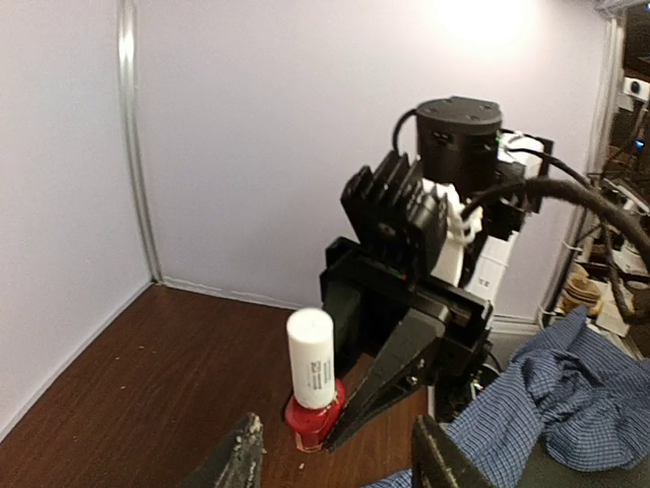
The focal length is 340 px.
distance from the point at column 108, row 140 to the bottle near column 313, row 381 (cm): 80.1
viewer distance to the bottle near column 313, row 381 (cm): 12.0
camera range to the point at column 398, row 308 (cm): 17.5
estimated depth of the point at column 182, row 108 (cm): 66.3
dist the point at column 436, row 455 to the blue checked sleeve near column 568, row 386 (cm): 63.5
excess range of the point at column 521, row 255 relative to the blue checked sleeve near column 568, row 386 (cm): 16.8
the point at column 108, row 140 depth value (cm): 64.7
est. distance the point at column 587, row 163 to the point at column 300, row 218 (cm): 61.1
